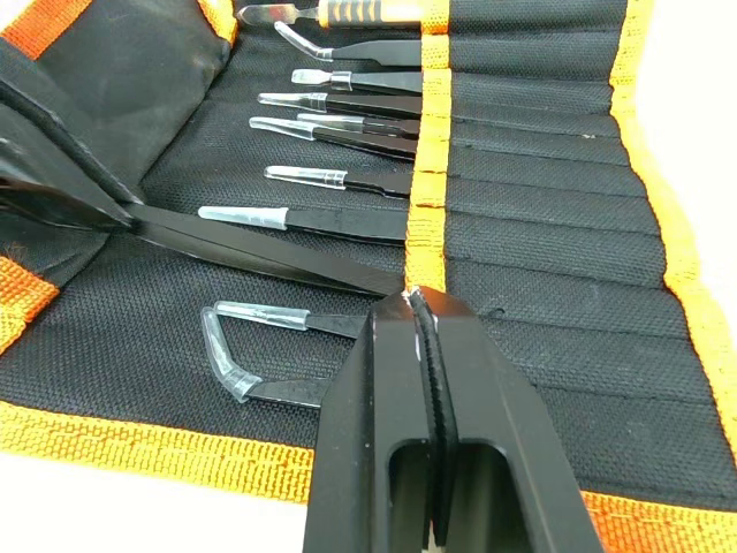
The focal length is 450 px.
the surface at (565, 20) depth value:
6.4 inches.
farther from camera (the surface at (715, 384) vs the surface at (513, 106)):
The surface at (513, 106).
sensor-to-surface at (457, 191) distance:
5.2 inches.
